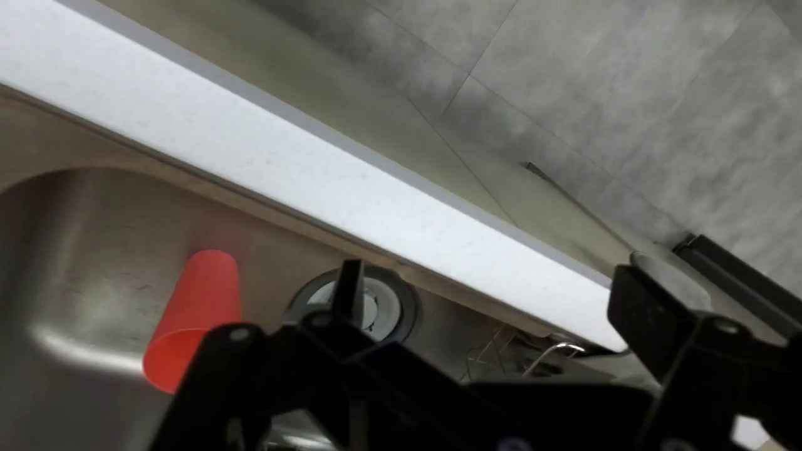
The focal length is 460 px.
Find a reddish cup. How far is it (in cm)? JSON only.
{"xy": [204, 307], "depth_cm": 44.4}
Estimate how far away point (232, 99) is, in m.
0.280
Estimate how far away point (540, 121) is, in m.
1.313
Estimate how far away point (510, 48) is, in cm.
119.5
